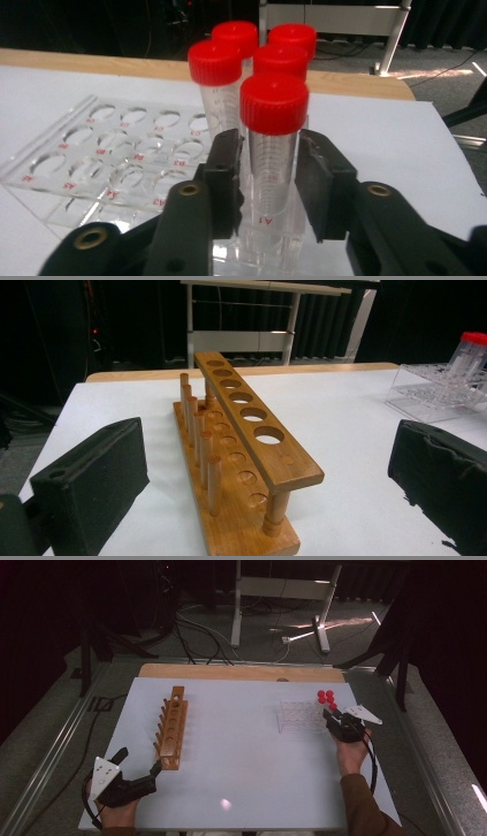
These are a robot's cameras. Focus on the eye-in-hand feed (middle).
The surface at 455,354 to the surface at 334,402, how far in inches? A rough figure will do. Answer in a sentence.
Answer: From the surface at 455,354 to the surface at 334,402 it is 9 inches.
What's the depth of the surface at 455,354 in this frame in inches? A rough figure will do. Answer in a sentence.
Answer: From the viewpoint of this photo, the surface at 455,354 is 17 inches away.
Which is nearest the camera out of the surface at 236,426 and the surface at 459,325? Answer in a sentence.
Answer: The surface at 236,426 and the surface at 459,325 differ in depth, and the closer of them is the surface at 236,426.
